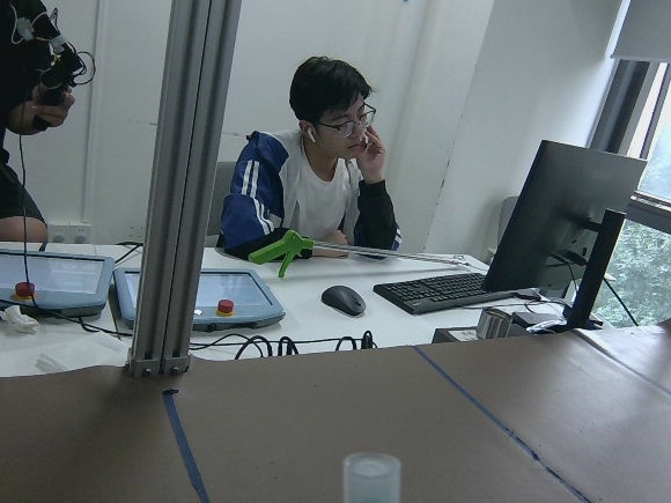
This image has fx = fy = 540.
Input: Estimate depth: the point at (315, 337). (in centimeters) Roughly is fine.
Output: 105 cm
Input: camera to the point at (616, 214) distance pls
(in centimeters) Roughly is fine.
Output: 115 cm
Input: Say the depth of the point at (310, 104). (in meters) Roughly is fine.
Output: 1.36 m
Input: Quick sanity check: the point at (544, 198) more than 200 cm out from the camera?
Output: No
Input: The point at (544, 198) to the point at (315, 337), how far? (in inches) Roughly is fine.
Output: 21 in
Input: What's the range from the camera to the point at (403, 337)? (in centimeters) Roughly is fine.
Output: 113 cm
